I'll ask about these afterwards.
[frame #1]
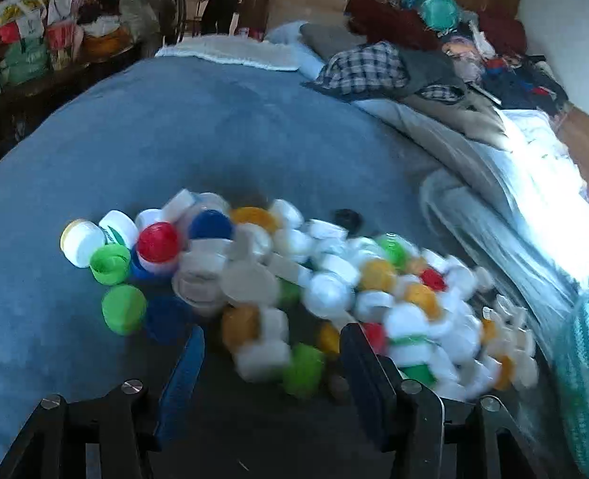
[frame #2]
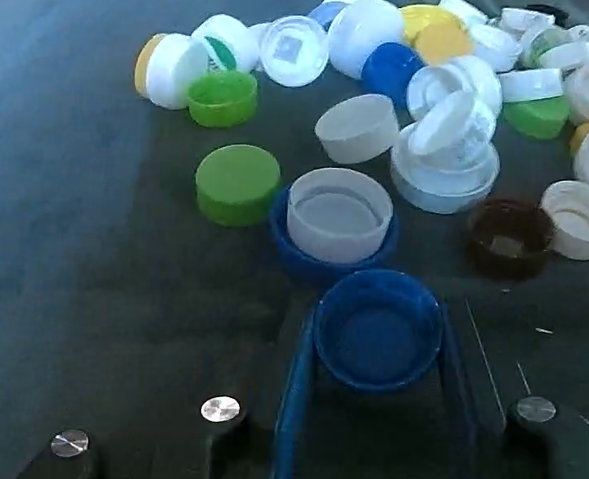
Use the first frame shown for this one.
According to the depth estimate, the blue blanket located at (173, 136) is 31.4 centimeters from the camera.
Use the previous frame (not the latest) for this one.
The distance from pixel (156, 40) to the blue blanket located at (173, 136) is 174.8 centimeters.
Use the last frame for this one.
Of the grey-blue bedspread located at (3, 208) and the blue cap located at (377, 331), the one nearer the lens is the blue cap.
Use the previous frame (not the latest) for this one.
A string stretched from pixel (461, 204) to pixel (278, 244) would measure 38.9 centimeters.
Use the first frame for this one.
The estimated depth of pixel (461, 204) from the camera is 44.5 centimeters.
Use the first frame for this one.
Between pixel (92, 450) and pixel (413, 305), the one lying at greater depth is pixel (413, 305).
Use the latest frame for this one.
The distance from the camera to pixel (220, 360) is 13.6 centimeters.
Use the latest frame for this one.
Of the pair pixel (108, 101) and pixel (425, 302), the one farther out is pixel (108, 101).
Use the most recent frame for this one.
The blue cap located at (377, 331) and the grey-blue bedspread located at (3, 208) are 14.7 centimeters apart.
